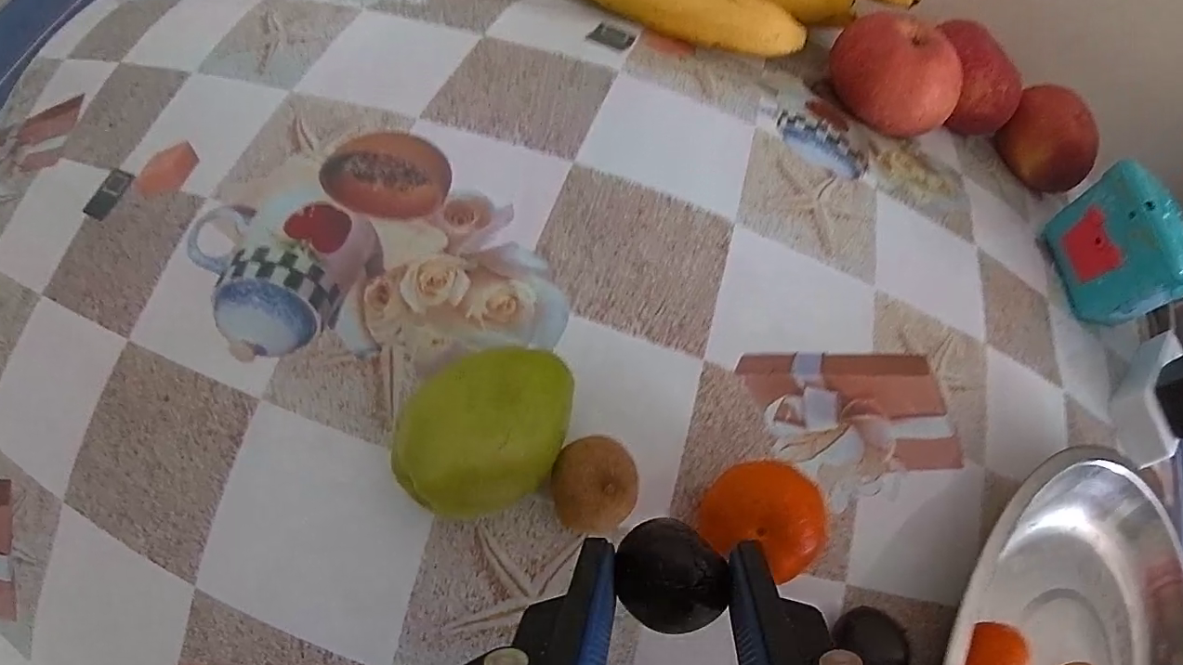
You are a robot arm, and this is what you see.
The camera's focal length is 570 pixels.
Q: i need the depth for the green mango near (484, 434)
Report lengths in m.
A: 0.129 meters.
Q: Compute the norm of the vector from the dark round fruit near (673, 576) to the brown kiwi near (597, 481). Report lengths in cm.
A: 4.1 centimeters.
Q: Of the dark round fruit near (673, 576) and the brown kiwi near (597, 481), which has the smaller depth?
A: The dark round fruit.
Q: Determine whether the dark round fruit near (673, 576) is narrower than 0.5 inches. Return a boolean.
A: False
